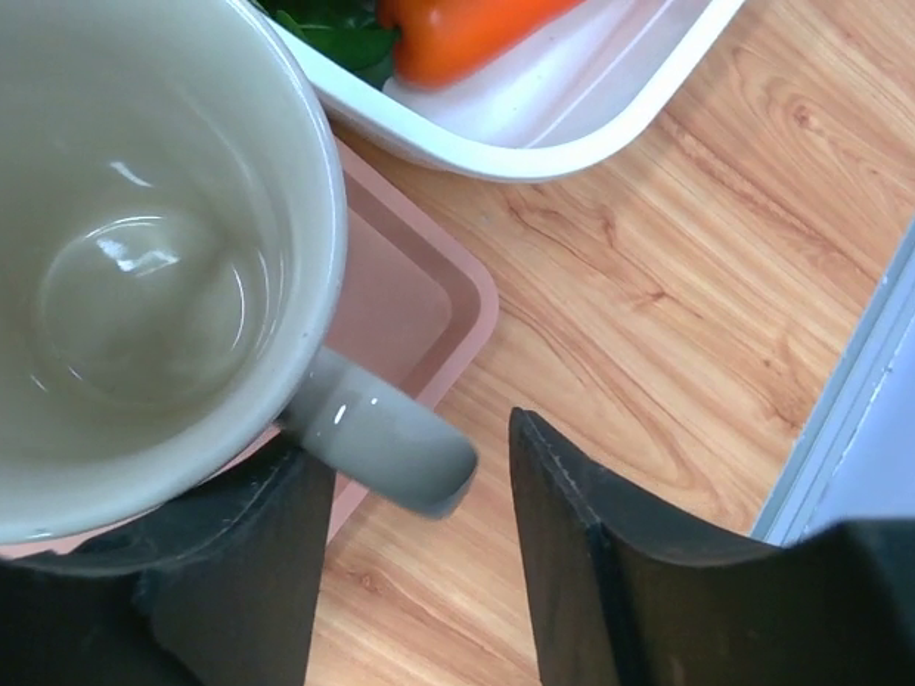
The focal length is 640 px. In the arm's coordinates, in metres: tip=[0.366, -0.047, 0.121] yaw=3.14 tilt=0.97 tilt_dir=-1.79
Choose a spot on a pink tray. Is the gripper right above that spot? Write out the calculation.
Pink tray: pixel (418, 303)
Spot straight below the gripper: (402, 427)
Offset right in the image: about 0.029 m
Offset up in the image: about 0.042 m
Image right, in the arm's axes = (cos(yaw), sin(yaw)) = (cos(3.14), sin(3.14)) = (-1.000, 0.002)
Image up, in the arm's axes = (-sin(yaw), cos(yaw)) = (-0.002, -1.000)
Move = offset right * image right + offset up * image up = 0.029 * (-1.000, 0.002) + 0.042 * (-0.002, -1.000) = (-0.029, -0.042) m
Target = tip + move = (0.366, -0.047) + (-0.029, -0.042) = (0.337, -0.089) m
Distance to move = sqrt((-0.029)^2 + (-0.042)^2) = 0.051 m
Lined up (within 0.02 m)? 0.051 >= 0.02, so no
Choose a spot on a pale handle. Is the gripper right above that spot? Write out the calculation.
Pale handle: pixel (353, 419)
Spot straight below the gripper: (402, 427)
Offset right in the image: about -0.018 m
Offset up in the image: about 0.004 m
Image right, in the arm's axes = (cos(yaw), sin(yaw)) = (cos(3.14), sin(3.14)) = (-1.000, 0.002)
Image up, in the arm's axes = (-sin(yaw), cos(yaw)) = (-0.002, -1.000)
Move = offset right * image right + offset up * image up = -0.018 * (-1.000, 0.002) + 0.004 * (-0.002, -1.000) = (0.018, -0.004) m
Target = tip + move = (0.366, -0.047) + (0.018, -0.004) = (0.384, -0.051) m
Distance to move = sqrt(0.018^2 + (-0.004)^2) = 0.018 m
Lined up (within 0.02 m)? 0.018 < 0.02, so yes
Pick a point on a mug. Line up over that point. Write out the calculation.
Mug: pixel (80, 202)
Spot straight below the gripper: (402, 427)
Offset right in the image: about -0.076 m
Offset up in the image: about 0.056 m
Image right, in the arm's axes = (cos(yaw), sin(yaw)) = (cos(3.14), sin(3.14)) = (-1.000, 0.002)
Image up, in the arm's axes = (-sin(yaw), cos(yaw)) = (-0.002, -1.000)
Move = offset right * image right + offset up * image up = -0.076 * (-1.000, 0.002) + 0.056 * (-0.002, -1.000) = (0.076, -0.056) m
Target = tip + move = (0.366, -0.047) + (0.076, -0.056) = (0.442, -0.103) m
Distance to move = sqrt(0.076^2 + (-0.056)^2) = 0.094 m
Lined up before moving (within 0.02 m)? 0.094 >= 0.02, so no
